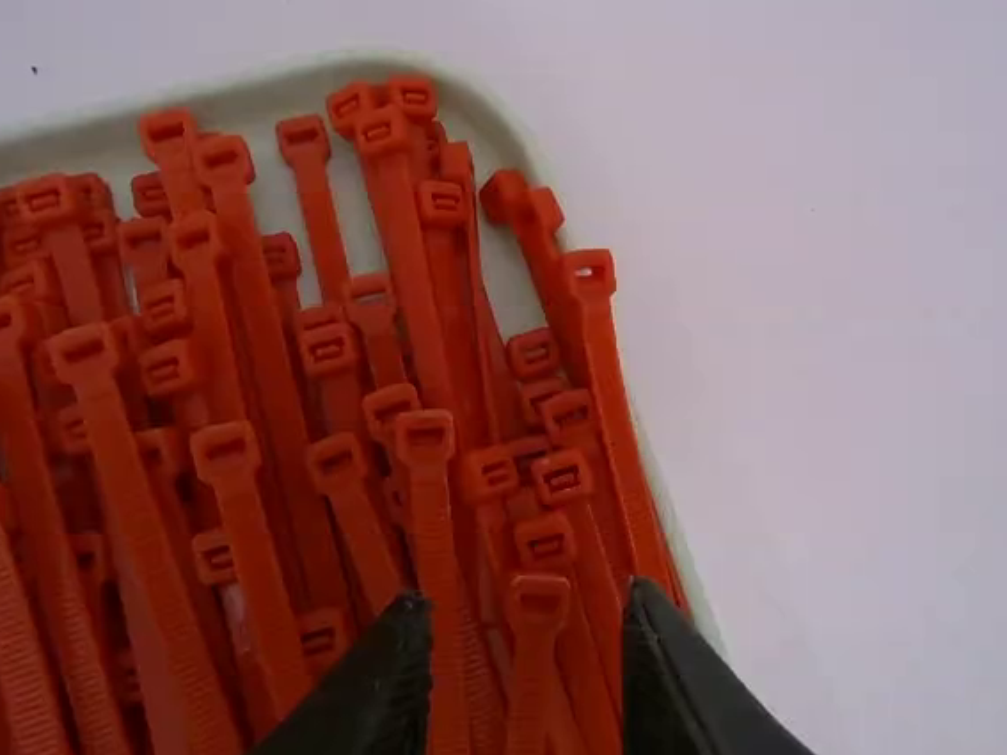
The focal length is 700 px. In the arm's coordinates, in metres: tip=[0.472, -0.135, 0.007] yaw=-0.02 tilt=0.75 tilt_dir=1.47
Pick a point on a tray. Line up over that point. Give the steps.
Tray: pixel (96, 141)
Spot straight below the gripper: (523, 616)
Offset right in the image ≈ -0.080 m
Offset up in the image ≈ 0.084 m
Image right, in the arm's axes = (cos(yaw), sin(yaw)) = (cos(-0.02), sin(-0.02)) = (1.000, -0.020)
Image up, in the arm's axes = (-sin(yaw), cos(yaw)) = (0.020, 1.000)
Move = offset right × image right + offset up × image up = -0.080 × (1.000, -0.020) + 0.084 × (0.020, 1.000) = (-0.078, 0.086) m
Target = tip + move = (0.472, -0.135) + (-0.078, 0.086) = (0.394, -0.049) m
Length of the move = √((-0.078)² + 0.086²) = 0.116 m
Lined up already (within 0.02 m)? 0.116 ≥ 0.02, so no
